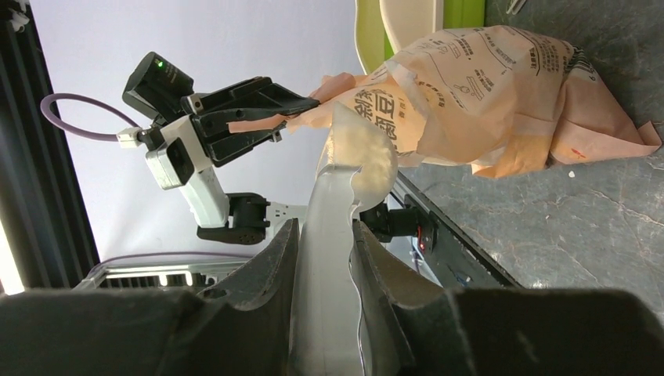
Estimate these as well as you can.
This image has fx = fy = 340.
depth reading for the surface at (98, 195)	99 centimeters
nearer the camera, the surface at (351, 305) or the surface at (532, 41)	the surface at (351, 305)
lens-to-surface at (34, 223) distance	202 centimeters
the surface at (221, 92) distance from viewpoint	36 centimeters
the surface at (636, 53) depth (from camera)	25 centimeters
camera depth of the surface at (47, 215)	211 centimeters
